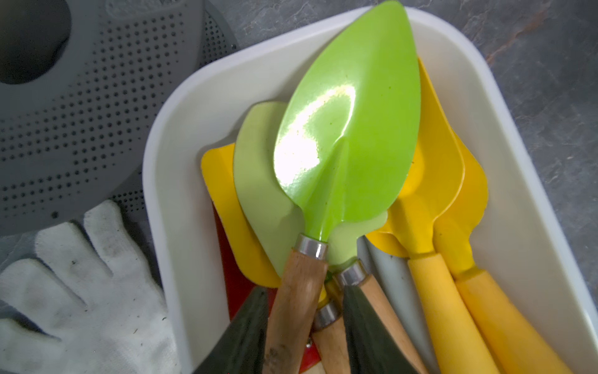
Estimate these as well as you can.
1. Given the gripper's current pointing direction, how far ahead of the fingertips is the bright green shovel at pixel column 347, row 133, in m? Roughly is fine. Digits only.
0.05
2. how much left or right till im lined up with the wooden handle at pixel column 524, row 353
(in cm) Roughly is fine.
right: 10
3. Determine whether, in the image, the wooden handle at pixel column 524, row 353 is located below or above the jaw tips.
Below
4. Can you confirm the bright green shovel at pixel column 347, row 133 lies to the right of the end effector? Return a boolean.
True
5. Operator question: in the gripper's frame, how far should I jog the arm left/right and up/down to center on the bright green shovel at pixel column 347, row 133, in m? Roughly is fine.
right: 0.02; up: 0.06
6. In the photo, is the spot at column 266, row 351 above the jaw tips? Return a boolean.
False
